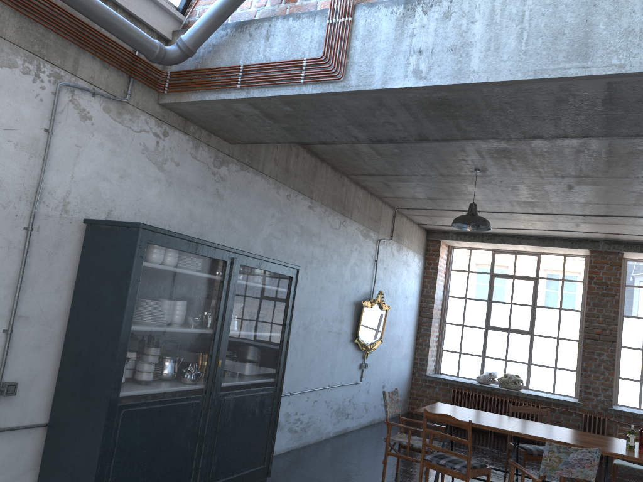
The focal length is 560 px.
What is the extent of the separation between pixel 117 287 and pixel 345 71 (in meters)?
2.24

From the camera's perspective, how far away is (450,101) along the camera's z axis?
12.8 ft

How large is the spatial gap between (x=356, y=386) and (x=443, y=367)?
3.82 m

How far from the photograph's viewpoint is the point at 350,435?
8.72 m

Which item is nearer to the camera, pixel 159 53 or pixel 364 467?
pixel 159 53

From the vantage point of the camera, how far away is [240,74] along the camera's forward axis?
4403 mm

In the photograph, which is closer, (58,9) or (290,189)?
(58,9)

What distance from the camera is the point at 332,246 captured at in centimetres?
802

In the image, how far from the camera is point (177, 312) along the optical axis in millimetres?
4369

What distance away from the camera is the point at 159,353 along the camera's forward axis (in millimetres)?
4220

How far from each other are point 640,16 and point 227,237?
4.04 meters

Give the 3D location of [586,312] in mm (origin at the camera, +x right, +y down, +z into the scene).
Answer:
(5027, 1351, 10552)

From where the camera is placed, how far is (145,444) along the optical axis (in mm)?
4126

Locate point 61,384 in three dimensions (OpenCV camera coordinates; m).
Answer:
(-1.87, 1.03, 3.99)

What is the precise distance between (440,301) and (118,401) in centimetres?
938

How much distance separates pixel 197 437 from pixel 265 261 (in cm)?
169

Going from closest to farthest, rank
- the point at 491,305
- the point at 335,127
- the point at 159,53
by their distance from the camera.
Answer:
the point at 159,53 < the point at 335,127 < the point at 491,305

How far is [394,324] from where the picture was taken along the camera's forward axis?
418 inches

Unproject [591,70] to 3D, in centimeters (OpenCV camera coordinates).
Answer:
(158, -100, 326)

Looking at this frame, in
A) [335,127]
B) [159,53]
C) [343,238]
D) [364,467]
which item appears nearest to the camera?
[159,53]

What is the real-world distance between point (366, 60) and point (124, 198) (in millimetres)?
2225

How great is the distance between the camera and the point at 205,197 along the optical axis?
5.46m
